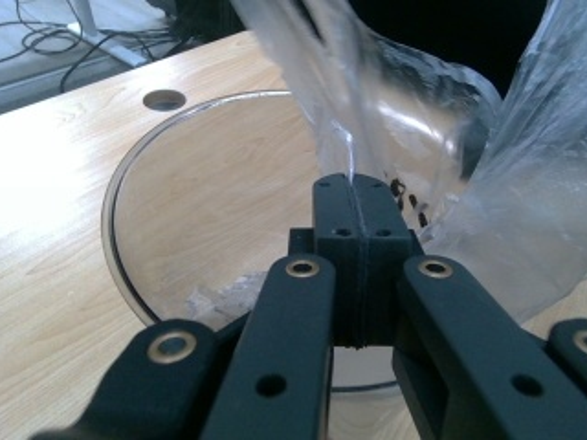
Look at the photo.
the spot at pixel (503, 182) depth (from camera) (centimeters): 13.4
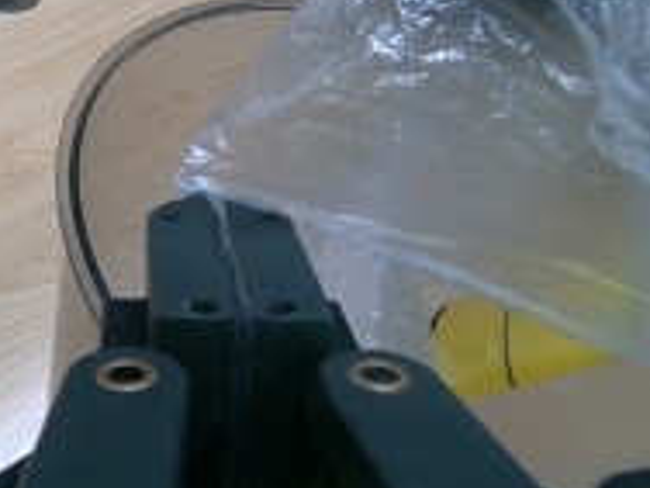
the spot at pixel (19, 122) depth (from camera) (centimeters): 36.5
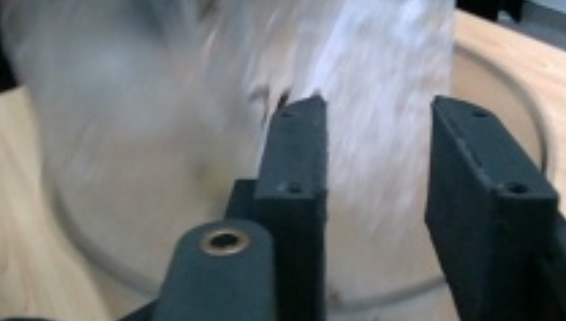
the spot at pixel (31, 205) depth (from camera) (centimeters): 42.0
